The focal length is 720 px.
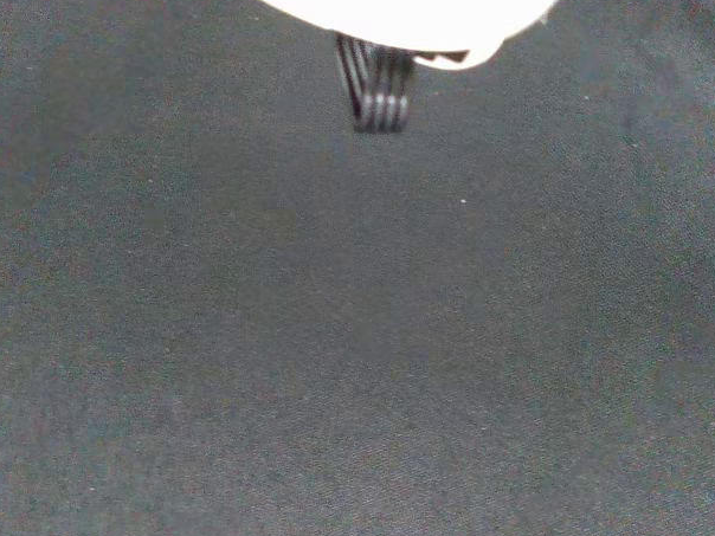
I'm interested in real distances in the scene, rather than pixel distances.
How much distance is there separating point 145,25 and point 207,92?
0.03 m

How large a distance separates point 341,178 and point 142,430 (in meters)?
0.10

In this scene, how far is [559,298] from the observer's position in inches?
8.46

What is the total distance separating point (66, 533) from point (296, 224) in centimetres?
11.3

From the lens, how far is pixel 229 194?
0.22m

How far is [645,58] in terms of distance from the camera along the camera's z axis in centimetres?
21.9

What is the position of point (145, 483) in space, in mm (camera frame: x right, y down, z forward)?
(-63, 64, 216)

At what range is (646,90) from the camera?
218mm

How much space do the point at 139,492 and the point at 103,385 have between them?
0.03 metres

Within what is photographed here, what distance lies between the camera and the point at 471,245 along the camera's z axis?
217 millimetres

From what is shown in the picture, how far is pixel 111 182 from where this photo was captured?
0.22 metres

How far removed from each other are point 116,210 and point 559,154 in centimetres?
13.5

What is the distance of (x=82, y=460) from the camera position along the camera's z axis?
0.22 metres

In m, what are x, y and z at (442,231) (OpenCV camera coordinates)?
(0.026, -0.011, 0.218)

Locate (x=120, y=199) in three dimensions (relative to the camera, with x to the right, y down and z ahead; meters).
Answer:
(-0.073, -0.021, 0.223)

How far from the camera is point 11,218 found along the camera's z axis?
22.3 centimetres

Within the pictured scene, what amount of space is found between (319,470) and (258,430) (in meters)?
0.02

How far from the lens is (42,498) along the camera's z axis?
21.6 centimetres
